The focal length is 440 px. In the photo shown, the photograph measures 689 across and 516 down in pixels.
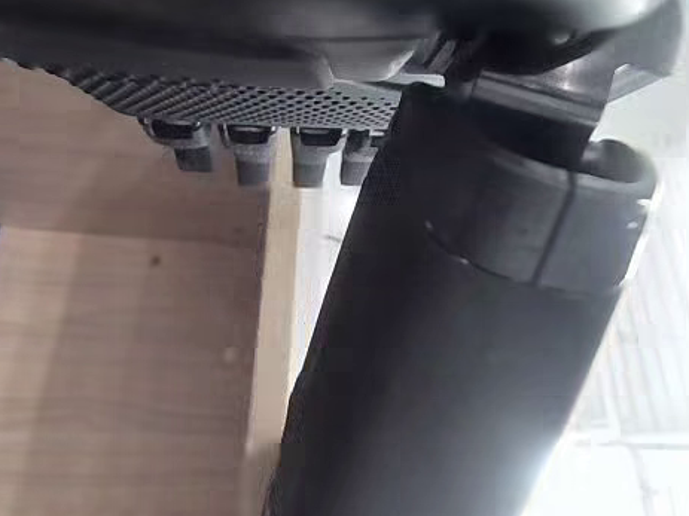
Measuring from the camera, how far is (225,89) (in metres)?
0.08

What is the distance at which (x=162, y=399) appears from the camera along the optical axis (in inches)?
16.27

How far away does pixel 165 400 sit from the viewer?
414 millimetres

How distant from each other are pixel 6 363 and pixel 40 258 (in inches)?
4.00

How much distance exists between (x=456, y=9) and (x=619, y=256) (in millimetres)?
30

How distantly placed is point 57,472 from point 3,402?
78mm

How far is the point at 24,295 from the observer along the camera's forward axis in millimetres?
409

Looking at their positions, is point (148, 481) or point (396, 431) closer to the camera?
point (396, 431)

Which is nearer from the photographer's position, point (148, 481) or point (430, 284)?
point (430, 284)

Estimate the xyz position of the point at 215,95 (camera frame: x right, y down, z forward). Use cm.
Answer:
(-2.5, -3.1, 8.3)

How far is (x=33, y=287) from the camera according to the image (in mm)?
414

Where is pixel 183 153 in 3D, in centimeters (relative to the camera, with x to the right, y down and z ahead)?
(-5.5, -3.5, 14.8)

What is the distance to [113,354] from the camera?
41.5cm

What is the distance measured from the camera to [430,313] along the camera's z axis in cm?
5.0

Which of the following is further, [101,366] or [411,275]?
[101,366]

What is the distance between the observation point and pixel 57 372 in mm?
397

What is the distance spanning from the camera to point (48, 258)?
42.5cm

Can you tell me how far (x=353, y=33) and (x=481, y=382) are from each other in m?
0.04

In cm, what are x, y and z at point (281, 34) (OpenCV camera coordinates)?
(-0.7, -2.3, 4.6)

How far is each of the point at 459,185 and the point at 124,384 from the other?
442 mm
